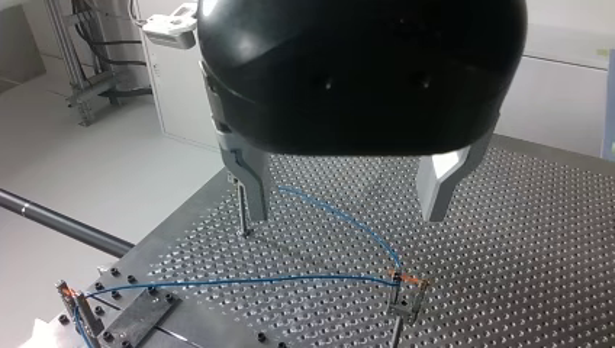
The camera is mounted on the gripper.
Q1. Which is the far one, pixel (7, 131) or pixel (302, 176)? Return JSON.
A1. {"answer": "pixel (7, 131)"}

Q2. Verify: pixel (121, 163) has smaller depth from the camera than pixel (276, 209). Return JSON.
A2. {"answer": false}

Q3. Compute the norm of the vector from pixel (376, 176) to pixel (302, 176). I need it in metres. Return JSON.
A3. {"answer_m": 0.14}

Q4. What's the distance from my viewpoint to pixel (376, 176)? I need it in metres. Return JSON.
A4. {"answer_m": 0.84}

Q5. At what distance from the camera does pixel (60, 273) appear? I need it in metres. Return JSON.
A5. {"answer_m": 1.55}

